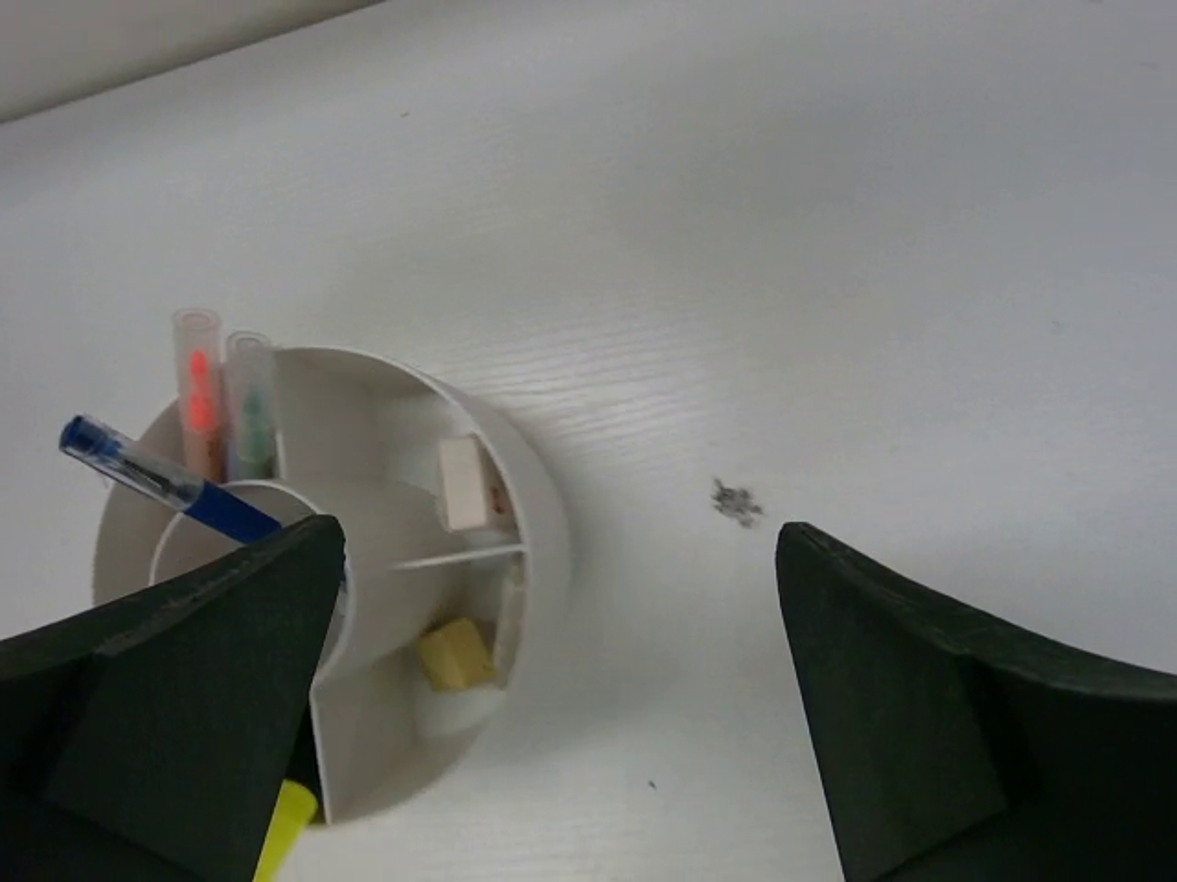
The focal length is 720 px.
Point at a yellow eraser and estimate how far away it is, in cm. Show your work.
Position in the image: (455, 656)
Opposite edges: (442, 627), (468, 688)
Apparent size = sqrt((468 - 442)^2 + (688 - 627)^2) = 66 px
True size ≈ 2.3 cm
Depth = focal length * true size / apparent size = 720 * 2.3 / 66 = 25.1 cm
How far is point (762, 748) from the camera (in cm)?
27.7
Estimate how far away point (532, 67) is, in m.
0.305
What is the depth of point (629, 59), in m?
0.298
